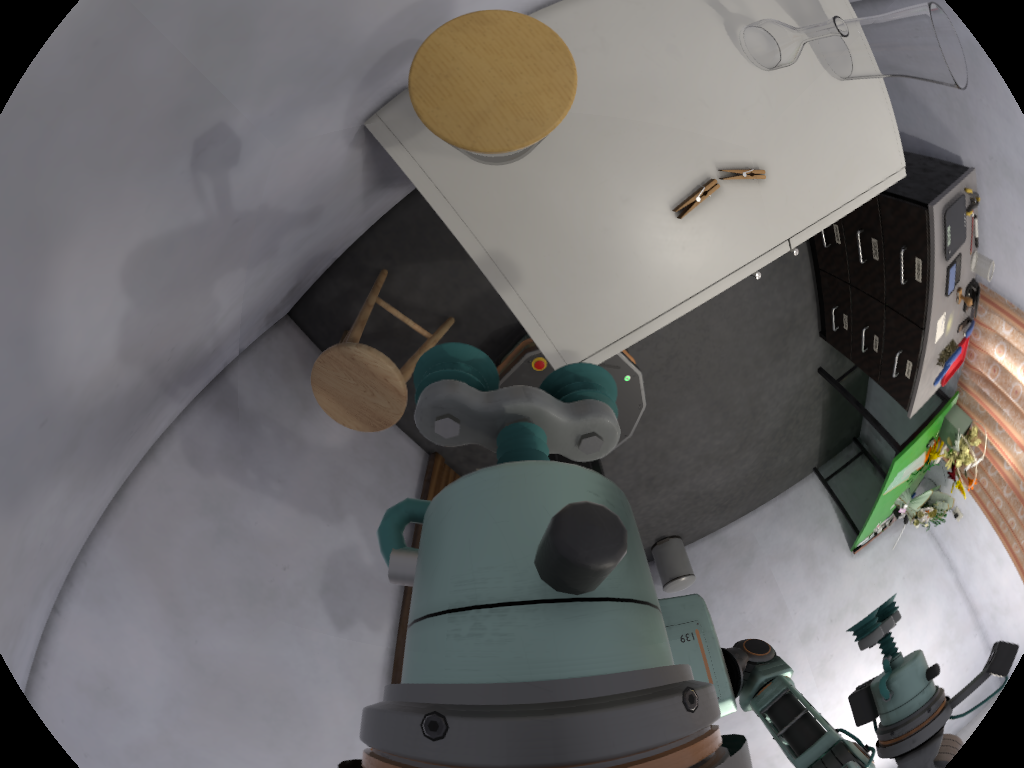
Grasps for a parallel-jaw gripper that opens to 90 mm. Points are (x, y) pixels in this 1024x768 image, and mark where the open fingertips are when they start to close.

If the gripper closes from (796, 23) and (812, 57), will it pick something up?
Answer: No

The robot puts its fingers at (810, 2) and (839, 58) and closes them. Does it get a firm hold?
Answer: Yes

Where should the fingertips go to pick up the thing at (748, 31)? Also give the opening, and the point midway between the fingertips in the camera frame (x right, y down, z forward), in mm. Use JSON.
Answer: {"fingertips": [[808, 15], [825, 48]], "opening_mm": 39, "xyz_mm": [305, -352, 111]}

